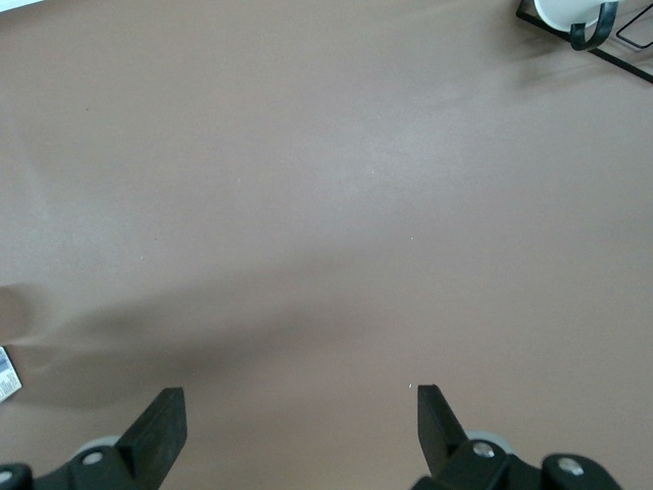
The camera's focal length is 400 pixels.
- depth diff the surface at (153, 151) - the surface at (151, 439) (inches): 18.0
- the table at (300, 428) range from camera (inches): 24.5
- lens-to-surface at (222, 210) distance (inches): 23.0
- depth at the surface at (319, 208) (inches): 22.8
- the surface at (371, 27) depth (inches): 21.5
- the surface at (454, 238) distance to camera (inches): 22.8
